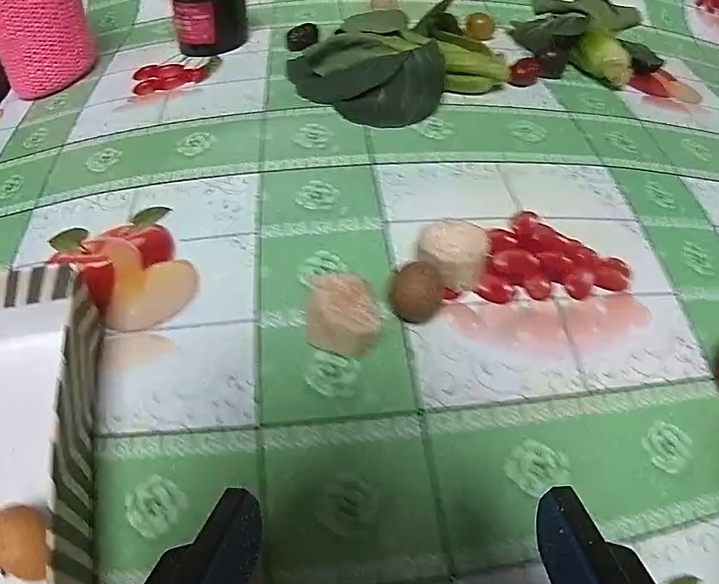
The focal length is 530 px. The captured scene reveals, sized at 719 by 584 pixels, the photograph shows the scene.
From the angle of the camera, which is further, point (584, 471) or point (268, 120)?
point (268, 120)

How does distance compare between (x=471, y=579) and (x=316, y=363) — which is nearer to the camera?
(x=471, y=579)

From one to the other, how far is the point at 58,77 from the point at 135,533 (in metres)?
0.35

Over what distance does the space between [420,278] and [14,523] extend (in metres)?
0.17

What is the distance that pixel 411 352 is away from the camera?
0.20 metres

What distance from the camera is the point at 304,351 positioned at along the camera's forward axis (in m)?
0.20

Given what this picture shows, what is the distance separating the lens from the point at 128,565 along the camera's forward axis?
0.15 metres

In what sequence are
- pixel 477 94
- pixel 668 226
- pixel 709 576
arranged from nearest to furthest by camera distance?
1. pixel 709 576
2. pixel 668 226
3. pixel 477 94

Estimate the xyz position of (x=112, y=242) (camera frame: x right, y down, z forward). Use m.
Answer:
(-0.122, -0.027, 0.240)

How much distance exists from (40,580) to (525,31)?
1.492ft

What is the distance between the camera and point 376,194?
0.845 feet

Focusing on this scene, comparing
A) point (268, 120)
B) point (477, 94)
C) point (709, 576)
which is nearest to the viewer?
point (709, 576)

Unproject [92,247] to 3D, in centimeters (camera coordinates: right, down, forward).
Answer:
(-13.3, -2.6, 23.8)

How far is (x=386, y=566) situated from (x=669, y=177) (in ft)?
0.92

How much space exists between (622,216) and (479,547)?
0.19 meters

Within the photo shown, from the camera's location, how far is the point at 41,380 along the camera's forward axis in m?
0.19

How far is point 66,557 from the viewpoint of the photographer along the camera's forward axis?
4.83 inches

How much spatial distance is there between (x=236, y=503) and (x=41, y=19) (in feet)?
1.25

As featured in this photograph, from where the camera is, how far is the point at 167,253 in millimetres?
234

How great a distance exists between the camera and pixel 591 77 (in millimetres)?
364

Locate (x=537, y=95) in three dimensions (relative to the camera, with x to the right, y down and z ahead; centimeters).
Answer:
(11.9, -13.9, 33.3)

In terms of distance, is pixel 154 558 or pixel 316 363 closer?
pixel 154 558

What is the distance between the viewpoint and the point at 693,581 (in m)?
0.14
